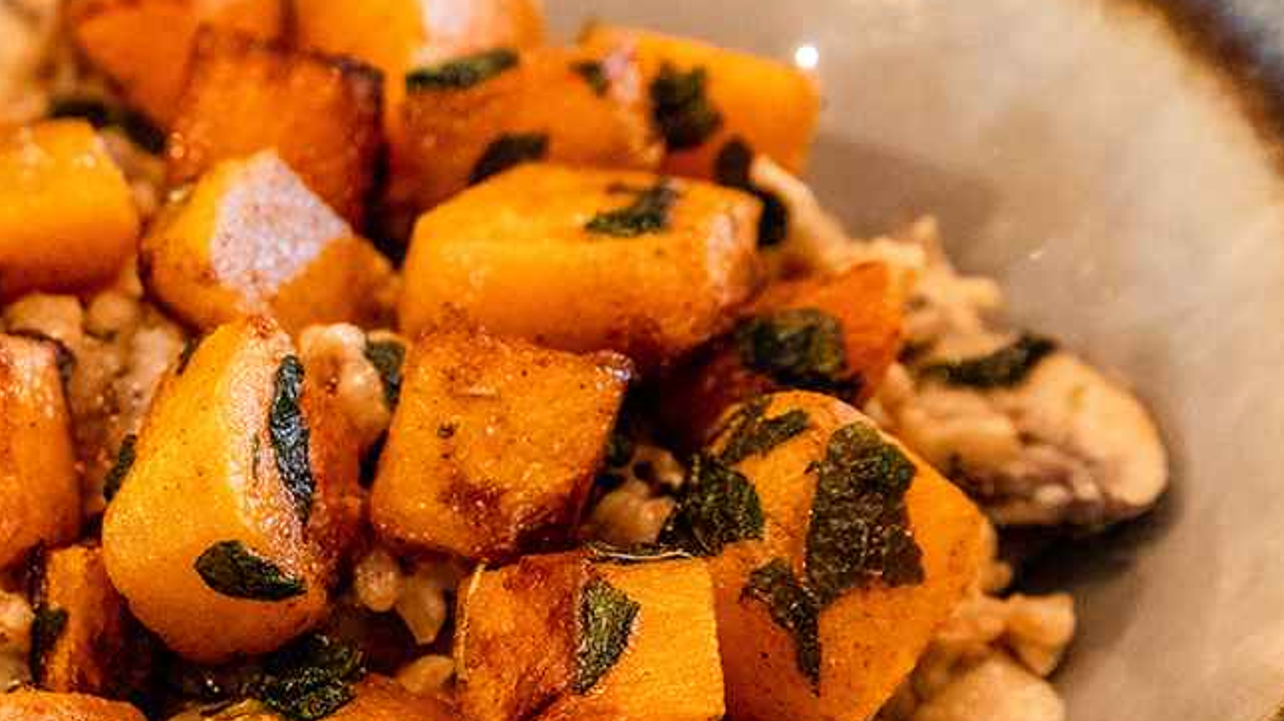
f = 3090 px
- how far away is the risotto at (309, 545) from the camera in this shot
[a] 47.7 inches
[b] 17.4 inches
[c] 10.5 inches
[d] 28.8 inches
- [c]
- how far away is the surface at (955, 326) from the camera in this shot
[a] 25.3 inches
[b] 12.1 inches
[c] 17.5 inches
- [b]
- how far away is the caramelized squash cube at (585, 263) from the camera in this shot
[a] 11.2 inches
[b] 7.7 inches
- [a]
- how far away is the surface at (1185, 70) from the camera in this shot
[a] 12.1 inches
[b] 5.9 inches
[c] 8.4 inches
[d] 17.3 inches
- [a]
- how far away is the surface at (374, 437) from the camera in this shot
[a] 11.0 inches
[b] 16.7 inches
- [a]
